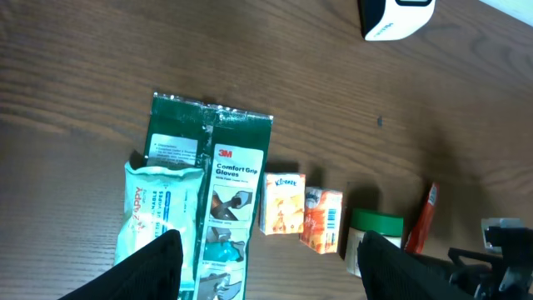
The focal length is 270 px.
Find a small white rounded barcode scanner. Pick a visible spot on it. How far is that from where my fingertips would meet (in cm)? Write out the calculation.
Where the fingertips would meet: at (266, 246), depth ≈ 9.5 cm
Small white rounded barcode scanner: at (393, 17), depth ≈ 35.7 cm
Ahead = object depth − fingertip depth = 35.7 − 9.5 = 26.2 cm
Right of the fingertips ≈ 16.7 cm
Down from the fingertips ≈ -21.0 cm
Straight-line distance = √(ahead² + right² + down²) = √(26.2² + 16.7² + (-21.0)²) = 37.5 cm
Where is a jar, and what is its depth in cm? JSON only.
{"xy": [369, 220], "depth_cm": 34.6}
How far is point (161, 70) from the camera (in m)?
0.308
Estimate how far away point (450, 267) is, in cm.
31.5
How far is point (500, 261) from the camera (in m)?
0.330
